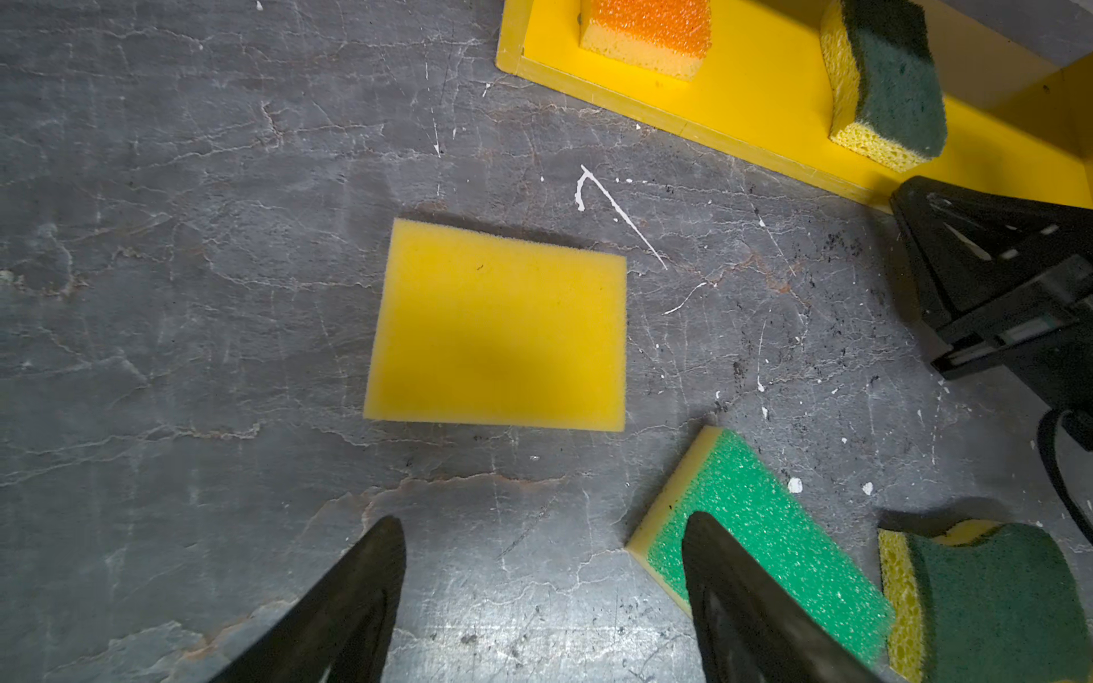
In a left-right flipped copy of this picture, which side would the yellow foam sponge at column 498, row 345 be on relative to the bright green rectangular sponge at column 723, row 482, left or right? right
If y grows downward from the top of the photo, does the yellow foam sponge at column 498, row 345 have a bigger y than the bright green rectangular sponge at column 723, row 482? no
From the camera's view, would pushing the bright green rectangular sponge at column 723, row 482 on its left side make it slide toward the yellow foam sponge at column 498, row 345? no
